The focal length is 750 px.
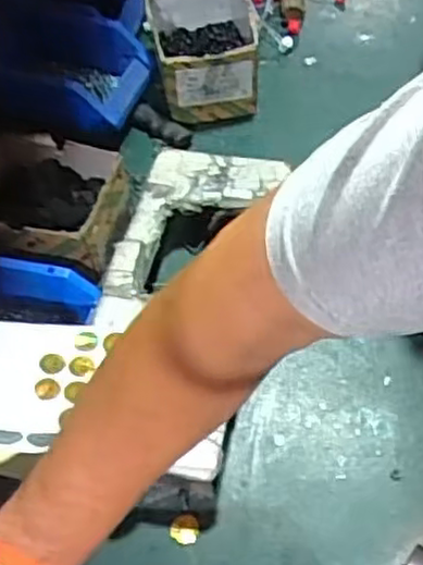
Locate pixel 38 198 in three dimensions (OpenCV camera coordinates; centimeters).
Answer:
(-17.5, -8.6, 78.1)

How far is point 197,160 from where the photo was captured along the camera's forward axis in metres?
0.79

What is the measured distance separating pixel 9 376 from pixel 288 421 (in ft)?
0.81

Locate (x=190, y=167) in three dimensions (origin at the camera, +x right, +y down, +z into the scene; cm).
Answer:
(-2.1, -12.0, 78.5)

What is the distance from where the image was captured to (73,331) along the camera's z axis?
0.67m

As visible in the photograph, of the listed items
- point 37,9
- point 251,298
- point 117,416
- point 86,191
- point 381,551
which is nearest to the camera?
point 251,298

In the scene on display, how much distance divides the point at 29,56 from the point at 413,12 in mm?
491

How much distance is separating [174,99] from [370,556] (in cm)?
53.2

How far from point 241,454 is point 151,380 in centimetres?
29.3

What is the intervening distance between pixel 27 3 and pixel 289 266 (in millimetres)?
699

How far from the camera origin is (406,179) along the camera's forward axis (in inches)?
10.43

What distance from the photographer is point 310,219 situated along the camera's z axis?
1.057ft

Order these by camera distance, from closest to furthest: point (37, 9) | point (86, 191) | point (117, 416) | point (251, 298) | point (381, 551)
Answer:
1. point (251, 298)
2. point (117, 416)
3. point (381, 551)
4. point (86, 191)
5. point (37, 9)

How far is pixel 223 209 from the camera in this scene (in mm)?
752

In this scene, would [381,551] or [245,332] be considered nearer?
[245,332]

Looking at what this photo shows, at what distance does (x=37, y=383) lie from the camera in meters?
0.64

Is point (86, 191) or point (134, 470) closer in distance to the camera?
point (134, 470)

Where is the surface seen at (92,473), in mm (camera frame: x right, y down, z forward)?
(-67, 108, 438)

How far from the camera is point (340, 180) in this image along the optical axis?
307 mm

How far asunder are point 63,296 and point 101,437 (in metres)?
0.32

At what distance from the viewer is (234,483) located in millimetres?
655

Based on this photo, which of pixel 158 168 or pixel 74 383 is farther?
pixel 158 168

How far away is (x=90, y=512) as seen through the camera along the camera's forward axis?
451 mm
